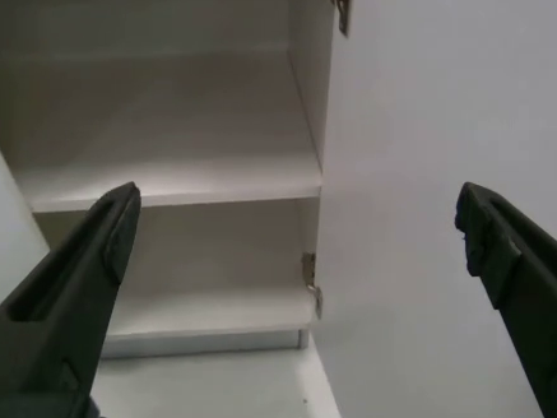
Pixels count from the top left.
<question>Range to the open shelves at pixel x=172, y=181? I need it in centimetres. Leave out the unit.</question>
<answer>52.6</answer>
<question>Distance from camera to pixel x=245, y=250 minus distance to pixel x=207, y=329: what is it? I need it in centimetres. Leave out the unit.</question>
<answer>11.5</answer>
<question>How distant is the open shelves at pixel x=172, y=181 from pixel x=162, y=31? I need it in centimetres. Leave out the unit.</question>
<answer>41.2</answer>
<question>Estimate depth: pixel x=162, y=31. I need it in centimetres. Leave out the unit.</question>
<answer>78.7</answer>
<question>I need to know: is pixel x=463, y=410 nearer the camera than pixel x=193, y=301 is? Reply YES or NO.</question>
<answer>YES</answer>
